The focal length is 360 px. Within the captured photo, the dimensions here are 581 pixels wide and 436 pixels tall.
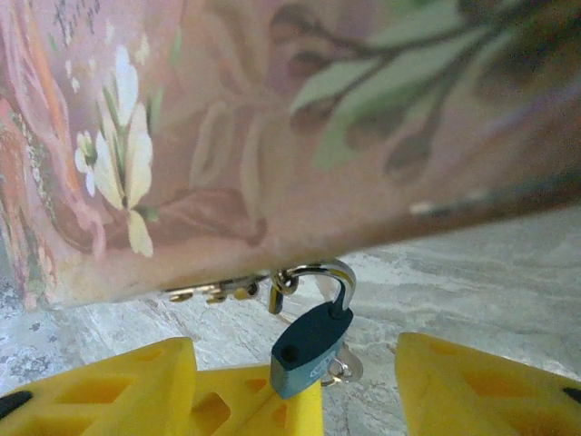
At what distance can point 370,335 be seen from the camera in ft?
0.444

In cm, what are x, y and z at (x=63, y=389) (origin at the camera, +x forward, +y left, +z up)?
(6.3, 4.1, -3.1)

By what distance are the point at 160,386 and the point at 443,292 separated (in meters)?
0.087

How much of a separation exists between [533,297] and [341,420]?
99 mm

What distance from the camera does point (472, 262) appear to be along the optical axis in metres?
0.105

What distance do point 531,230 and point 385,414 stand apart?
0.090m

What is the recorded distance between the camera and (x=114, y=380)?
2.68 inches

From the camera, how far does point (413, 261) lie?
118 millimetres

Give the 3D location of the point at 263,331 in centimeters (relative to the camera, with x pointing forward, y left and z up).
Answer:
(18.1, 1.5, -5.8)

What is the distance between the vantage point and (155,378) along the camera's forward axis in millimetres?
67

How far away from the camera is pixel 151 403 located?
0.065 metres

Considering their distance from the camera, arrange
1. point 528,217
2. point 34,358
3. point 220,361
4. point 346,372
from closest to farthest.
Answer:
point 528,217, point 346,372, point 220,361, point 34,358

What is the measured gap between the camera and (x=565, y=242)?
0.089m

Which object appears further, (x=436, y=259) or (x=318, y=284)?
(x=318, y=284)

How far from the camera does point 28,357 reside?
530mm

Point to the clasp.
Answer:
(219, 292)

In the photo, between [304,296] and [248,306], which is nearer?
[304,296]

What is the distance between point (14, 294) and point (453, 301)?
641 mm
